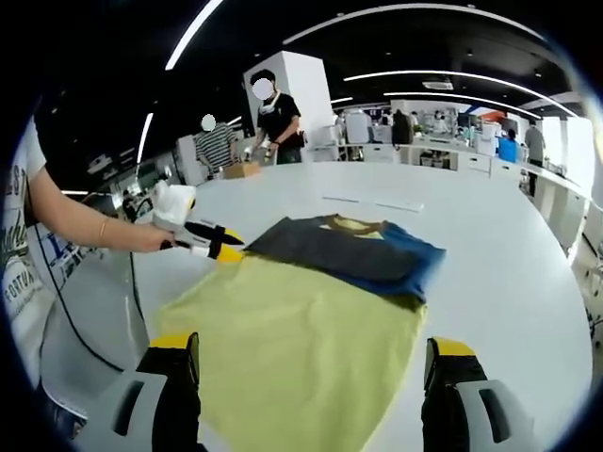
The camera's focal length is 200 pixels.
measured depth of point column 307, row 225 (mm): 440
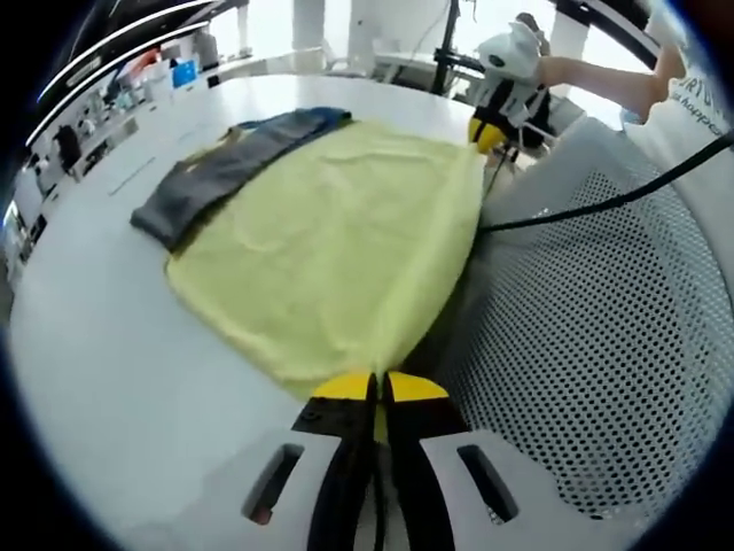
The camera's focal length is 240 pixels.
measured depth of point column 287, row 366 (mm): 138
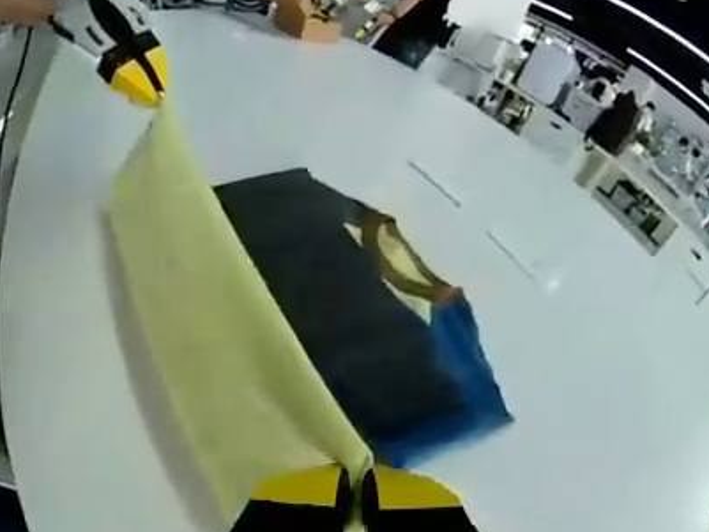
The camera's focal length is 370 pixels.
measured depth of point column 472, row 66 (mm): 2439
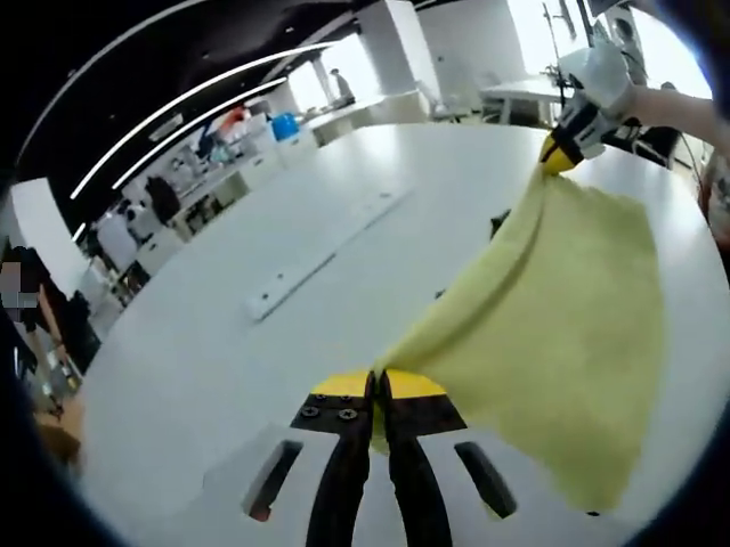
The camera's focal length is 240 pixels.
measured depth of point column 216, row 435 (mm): 154
